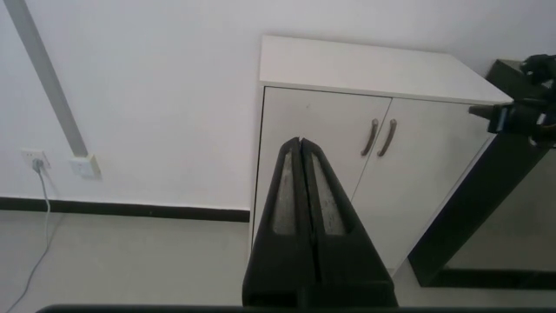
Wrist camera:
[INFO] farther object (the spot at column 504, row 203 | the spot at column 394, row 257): the spot at column 394, row 257
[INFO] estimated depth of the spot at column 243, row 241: 111.9 centimeters
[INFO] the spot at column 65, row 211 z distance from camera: 112.2 centimeters
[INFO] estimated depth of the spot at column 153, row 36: 72.8 centimeters
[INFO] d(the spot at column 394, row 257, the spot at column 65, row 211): 124.5 centimeters
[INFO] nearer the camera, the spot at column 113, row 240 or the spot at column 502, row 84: the spot at column 502, row 84
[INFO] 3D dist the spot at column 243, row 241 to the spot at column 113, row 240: 48.9 centimeters
